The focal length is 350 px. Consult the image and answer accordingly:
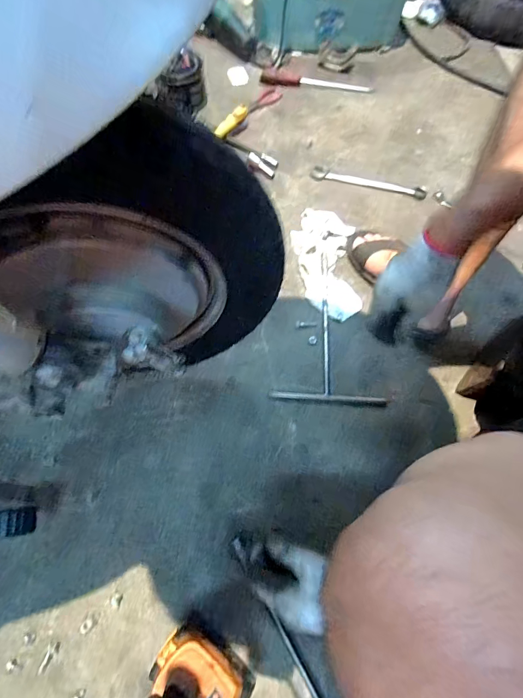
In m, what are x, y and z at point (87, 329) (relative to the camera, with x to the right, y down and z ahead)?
(-0.153, -0.018, 0.313)

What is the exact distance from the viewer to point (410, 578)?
13.7cm

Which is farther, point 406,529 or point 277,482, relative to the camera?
point 277,482

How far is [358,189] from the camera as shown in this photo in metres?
0.811

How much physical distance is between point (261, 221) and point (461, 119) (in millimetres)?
937

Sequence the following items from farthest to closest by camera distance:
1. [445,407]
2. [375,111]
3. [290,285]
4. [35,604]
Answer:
[375,111] → [290,285] → [445,407] → [35,604]

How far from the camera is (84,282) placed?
309 mm

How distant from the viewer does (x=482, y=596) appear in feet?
0.415

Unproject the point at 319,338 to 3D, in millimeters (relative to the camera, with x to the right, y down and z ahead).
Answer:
(104, -18, 639)

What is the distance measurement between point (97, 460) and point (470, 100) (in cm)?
125.8

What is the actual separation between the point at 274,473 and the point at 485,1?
1.520 meters

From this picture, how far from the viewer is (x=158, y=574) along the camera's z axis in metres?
0.485

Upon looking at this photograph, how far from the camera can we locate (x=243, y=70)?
101.8 centimetres

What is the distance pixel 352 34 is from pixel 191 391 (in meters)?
1.118

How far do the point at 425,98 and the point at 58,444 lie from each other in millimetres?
1198

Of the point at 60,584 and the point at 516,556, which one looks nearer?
the point at 516,556

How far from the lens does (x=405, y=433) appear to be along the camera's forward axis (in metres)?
0.565

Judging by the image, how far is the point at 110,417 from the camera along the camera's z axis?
1.859 feet

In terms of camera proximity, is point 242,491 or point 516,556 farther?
point 242,491

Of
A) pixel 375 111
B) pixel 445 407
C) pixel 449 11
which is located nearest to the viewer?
pixel 445 407

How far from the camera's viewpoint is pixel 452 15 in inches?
44.11

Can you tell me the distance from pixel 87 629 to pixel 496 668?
20.33 inches

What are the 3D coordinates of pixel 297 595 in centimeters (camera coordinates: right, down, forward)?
(3.4, 23.8, 34.2)
